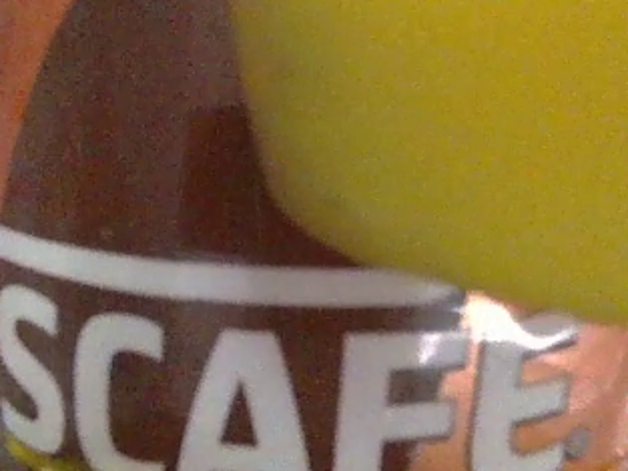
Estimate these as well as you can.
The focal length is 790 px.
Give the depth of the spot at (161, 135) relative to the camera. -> 4.8 centimeters from the camera.
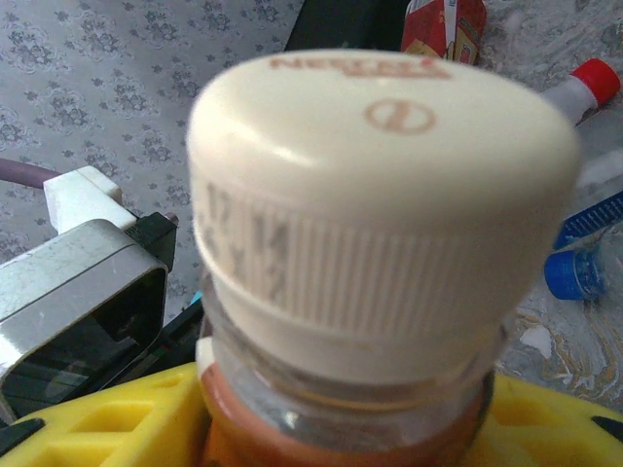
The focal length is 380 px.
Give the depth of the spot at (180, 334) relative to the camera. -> 15.4 centimeters from the camera.
